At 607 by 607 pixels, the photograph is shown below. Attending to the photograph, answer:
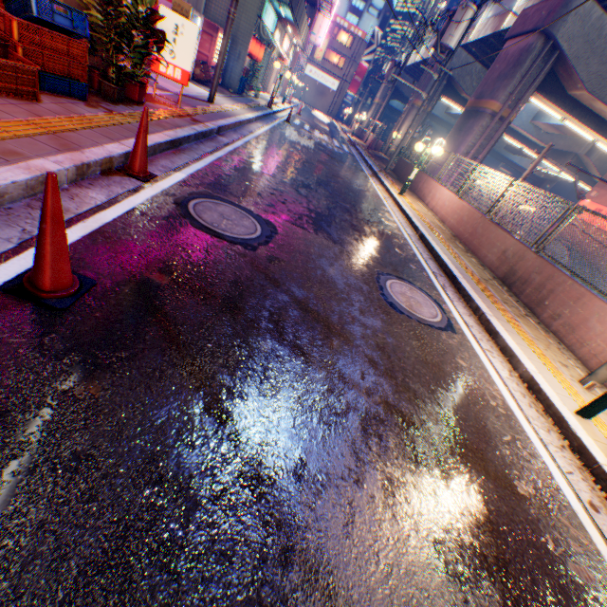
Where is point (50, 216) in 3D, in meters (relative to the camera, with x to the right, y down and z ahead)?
(-1.55, -0.53, 1.86)

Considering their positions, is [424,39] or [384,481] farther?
[424,39]

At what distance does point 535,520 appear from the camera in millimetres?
2500

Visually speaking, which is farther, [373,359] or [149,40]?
[149,40]

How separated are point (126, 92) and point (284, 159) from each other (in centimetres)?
442

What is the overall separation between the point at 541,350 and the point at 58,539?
643 cm

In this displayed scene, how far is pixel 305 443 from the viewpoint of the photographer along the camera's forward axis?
212cm

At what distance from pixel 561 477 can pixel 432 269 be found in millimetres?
4614

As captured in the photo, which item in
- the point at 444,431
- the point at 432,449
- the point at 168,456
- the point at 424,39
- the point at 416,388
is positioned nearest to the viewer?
the point at 168,456

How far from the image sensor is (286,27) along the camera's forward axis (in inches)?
784

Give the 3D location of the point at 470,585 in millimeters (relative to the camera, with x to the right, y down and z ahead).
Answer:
(1029, 1734, 1865)

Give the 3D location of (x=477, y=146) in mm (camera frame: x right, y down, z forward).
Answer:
(9000, -8117, 15695)

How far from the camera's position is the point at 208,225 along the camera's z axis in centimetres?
396

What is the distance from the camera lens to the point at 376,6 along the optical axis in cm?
6769

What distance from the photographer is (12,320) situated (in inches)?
74.7

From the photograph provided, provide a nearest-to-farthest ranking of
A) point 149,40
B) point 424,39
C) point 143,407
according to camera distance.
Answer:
point 143,407 < point 149,40 < point 424,39

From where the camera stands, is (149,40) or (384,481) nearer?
(384,481)

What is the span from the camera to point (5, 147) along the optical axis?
293 cm

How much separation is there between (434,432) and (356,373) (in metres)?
0.88

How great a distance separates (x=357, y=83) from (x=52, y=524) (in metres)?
67.4

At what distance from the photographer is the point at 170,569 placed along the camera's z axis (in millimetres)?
1349

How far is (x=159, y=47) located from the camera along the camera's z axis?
6.34m

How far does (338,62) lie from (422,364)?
211 feet
